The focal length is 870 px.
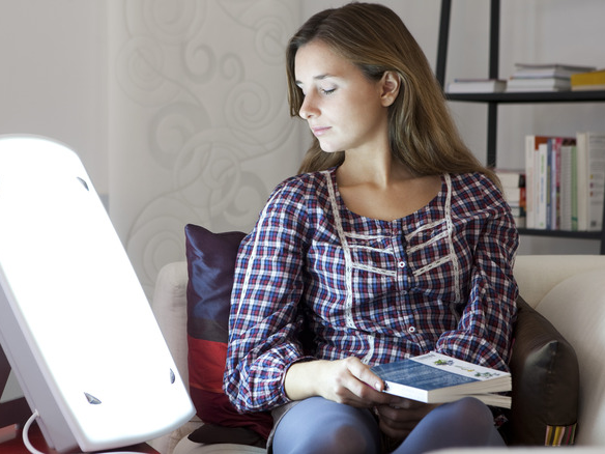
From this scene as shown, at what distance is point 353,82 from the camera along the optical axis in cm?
163

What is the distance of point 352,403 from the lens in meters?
1.35

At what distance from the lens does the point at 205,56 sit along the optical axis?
271cm

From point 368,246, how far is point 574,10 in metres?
1.85

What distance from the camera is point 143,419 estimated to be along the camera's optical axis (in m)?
1.19

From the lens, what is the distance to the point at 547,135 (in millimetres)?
3122

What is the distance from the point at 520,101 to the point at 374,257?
61.0 inches

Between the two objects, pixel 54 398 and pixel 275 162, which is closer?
pixel 54 398

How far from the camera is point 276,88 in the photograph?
9.25ft

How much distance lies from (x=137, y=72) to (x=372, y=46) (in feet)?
3.78

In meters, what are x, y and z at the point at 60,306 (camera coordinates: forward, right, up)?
(1.15, -0.32, -0.11)

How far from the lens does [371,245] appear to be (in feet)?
5.16

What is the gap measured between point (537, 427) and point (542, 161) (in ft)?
4.99

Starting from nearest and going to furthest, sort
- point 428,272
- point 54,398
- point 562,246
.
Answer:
point 54,398, point 428,272, point 562,246

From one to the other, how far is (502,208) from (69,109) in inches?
55.2

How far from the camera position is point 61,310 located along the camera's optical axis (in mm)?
1156

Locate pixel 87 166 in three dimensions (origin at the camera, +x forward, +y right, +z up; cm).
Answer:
(255, -63, 18)

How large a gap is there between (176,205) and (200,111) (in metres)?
0.30

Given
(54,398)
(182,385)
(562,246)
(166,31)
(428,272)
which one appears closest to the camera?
(54,398)

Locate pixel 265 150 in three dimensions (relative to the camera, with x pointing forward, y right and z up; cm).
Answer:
(282, -12, 25)

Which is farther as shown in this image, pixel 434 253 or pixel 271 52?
pixel 271 52

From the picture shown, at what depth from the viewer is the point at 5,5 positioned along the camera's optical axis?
2.41 m

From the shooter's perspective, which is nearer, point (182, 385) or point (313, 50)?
point (182, 385)
